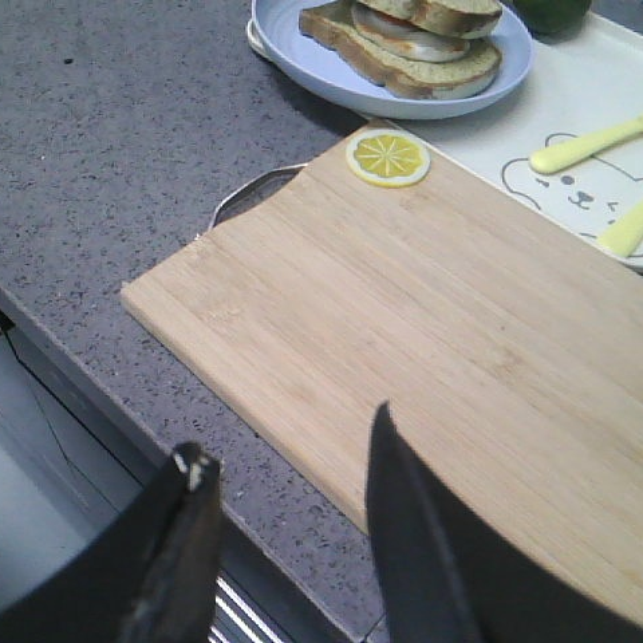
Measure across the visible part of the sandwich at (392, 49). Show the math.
Actual span ≈ 13.1 cm
Edge pixels: (330, 49), (497, 49)
Apparent span = 497 - 330 = 167 px
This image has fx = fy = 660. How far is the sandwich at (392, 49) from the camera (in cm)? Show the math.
Distance = focal length × actual span / apparent span = 660 × 13.1 / 167 = 51.8 cm
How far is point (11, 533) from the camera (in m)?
1.076
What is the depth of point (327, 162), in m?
0.454
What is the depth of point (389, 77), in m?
0.492
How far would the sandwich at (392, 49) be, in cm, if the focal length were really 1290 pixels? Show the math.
Distance = focal length × actual span / apparent span = 1290 × 13.1 / 167 = 101.2 cm
